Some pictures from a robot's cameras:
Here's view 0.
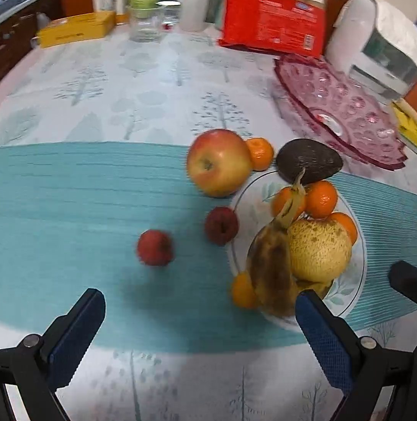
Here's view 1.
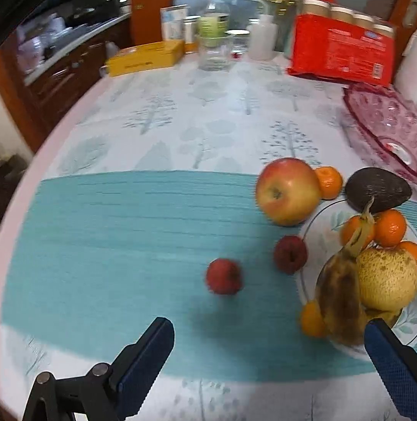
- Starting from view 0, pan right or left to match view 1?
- Left.
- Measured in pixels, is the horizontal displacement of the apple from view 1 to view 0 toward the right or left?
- Left.
